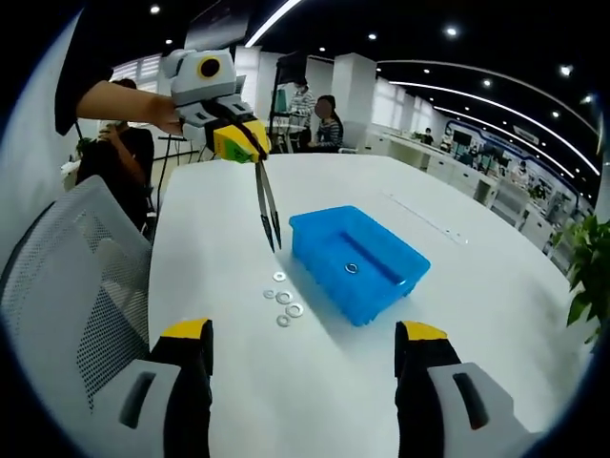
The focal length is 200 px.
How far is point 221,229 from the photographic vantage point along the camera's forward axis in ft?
1.05

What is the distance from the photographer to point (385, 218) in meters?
0.41

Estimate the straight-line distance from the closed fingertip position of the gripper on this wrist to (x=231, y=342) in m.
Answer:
0.10

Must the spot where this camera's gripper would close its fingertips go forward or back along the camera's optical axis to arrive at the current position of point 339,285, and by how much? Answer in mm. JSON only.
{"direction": "forward", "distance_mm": 80}

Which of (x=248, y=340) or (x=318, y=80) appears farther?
(x=318, y=80)

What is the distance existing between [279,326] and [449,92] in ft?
19.29

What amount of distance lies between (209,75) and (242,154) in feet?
0.40

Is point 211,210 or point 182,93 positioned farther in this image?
point 211,210

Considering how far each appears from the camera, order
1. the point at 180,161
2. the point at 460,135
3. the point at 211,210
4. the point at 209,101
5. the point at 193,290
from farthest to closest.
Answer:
the point at 460,135, the point at 180,161, the point at 211,210, the point at 193,290, the point at 209,101

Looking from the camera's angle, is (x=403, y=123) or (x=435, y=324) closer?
(x=435, y=324)

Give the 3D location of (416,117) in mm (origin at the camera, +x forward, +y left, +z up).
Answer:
(4833, -3442, 3575)

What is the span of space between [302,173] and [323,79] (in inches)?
182.94

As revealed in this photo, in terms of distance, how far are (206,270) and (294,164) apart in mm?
543

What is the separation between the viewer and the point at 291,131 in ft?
7.04

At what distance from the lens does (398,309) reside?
22.0cm

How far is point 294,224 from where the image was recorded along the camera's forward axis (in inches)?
10.27

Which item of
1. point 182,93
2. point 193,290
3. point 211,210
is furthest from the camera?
point 211,210

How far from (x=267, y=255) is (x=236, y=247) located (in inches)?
1.93

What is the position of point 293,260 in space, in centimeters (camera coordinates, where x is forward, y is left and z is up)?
(27.8, 1.9, -3.9)

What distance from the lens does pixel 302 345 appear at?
17.5 centimetres

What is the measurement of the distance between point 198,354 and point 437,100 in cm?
704.4

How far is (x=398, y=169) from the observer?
87.3 centimetres

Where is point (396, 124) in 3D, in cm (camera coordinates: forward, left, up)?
(473.7, -255.2, 308.2)

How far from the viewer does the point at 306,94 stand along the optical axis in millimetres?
1856

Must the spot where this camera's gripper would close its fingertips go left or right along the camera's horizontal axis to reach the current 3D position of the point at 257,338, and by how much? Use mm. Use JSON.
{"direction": "left", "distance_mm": 52}

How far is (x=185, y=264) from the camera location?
24.1cm

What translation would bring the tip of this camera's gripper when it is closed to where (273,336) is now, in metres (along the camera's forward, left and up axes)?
(0.055, 0.037, -0.042)
